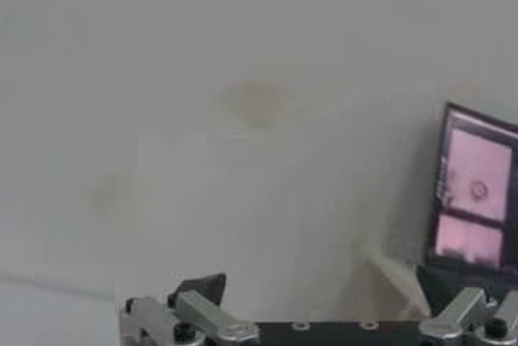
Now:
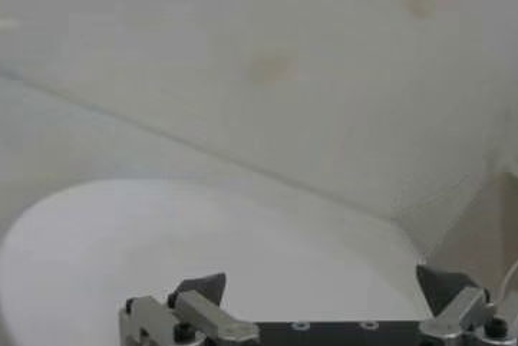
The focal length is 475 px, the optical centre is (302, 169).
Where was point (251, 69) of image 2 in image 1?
[87, 195]
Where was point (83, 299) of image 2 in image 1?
out of view
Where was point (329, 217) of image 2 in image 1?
hidden
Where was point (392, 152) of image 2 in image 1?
[251, 257]
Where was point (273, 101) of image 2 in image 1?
[115, 224]
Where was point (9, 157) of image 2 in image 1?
out of view
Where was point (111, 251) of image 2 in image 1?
out of view
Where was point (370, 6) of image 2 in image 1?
[205, 118]
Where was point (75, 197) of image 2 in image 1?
out of view
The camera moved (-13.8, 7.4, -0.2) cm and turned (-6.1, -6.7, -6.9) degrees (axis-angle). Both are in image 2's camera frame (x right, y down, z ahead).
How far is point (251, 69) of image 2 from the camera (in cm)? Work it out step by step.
In image 1: (87, 195)
Lens distortion: small
Without the rotation = (87, 195) rotated by (6.1, 6.7, 6.9) degrees = (152, 123)
Disparity in x = 152 - 251 = -99 px
Pixels from centre = 152 - 302 = -150 px
Depth = (focal length * move right - pixels from centre * move ahead) / disparity = (475 * (-13.8) - (-150) * (-0.2)) / (-99) = (-6555 - 30) / (-99) = -6585 / (-99) = 66.5 cm
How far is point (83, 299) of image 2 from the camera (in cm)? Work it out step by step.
In image 1: out of view, so can't triangulate
Estimated depth ≈ 28.2 cm
